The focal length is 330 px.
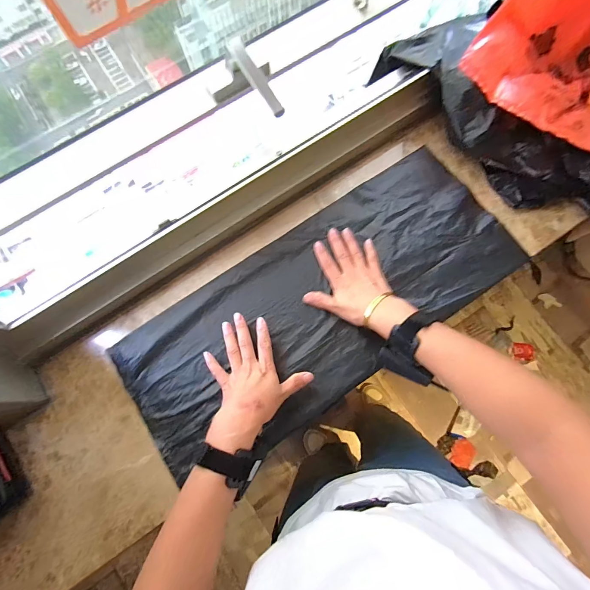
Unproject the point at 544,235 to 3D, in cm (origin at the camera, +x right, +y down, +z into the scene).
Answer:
(36.8, -8.5, 48.4)

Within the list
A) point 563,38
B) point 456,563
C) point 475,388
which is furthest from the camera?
point 563,38

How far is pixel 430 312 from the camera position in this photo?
1.478 feet

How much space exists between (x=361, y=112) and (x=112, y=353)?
1.691ft

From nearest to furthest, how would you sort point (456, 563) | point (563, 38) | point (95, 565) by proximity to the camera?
point (456, 563) → point (95, 565) → point (563, 38)

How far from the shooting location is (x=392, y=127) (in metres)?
0.545

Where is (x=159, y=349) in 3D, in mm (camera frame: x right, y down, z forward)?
(-189, 78, 457)

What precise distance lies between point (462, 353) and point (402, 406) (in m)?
0.991

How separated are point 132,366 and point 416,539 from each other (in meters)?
0.390

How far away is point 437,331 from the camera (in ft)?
1.127

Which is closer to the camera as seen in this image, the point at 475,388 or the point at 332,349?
the point at 475,388

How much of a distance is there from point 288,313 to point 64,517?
382mm

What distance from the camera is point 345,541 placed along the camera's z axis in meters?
0.253

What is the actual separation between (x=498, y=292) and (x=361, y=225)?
110.3 cm

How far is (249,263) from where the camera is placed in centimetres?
49.5

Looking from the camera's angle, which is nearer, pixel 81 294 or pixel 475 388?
pixel 475 388

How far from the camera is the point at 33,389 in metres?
0.443

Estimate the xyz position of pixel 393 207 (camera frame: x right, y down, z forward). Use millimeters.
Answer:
(150, -130, 506)

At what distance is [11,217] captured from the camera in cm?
47.8

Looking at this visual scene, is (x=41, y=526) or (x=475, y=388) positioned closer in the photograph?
(x=475, y=388)

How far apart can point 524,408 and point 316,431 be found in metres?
1.018

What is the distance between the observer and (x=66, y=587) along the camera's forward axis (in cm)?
37.8

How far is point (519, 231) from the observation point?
489 mm
